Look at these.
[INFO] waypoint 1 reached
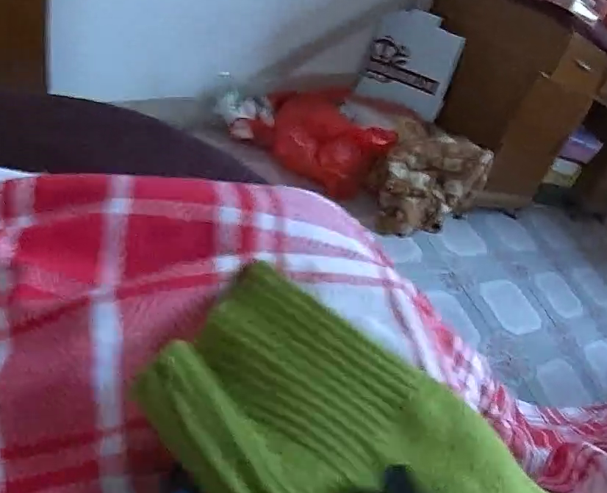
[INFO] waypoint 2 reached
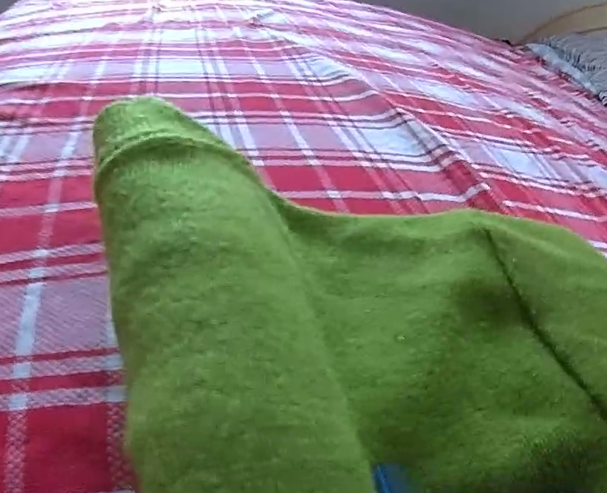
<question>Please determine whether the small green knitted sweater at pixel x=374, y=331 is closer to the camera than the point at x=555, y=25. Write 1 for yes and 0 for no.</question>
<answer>1</answer>
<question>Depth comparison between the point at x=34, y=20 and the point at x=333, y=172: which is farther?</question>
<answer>The point at x=34, y=20</answer>
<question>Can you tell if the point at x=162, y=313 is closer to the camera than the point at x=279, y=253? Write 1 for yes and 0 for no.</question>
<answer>1</answer>
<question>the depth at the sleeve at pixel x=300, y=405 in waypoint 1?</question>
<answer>0.12 m</answer>
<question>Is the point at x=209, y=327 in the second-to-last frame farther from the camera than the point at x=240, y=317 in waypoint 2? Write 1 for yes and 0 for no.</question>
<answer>1</answer>
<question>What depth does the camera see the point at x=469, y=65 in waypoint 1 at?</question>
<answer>1.34 m</answer>
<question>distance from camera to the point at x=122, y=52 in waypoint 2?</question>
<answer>0.46 m</answer>
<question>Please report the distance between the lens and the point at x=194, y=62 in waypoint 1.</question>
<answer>1.31 m</answer>
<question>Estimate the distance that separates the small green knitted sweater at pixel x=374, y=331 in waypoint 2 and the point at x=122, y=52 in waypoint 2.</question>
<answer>0.46 m</answer>
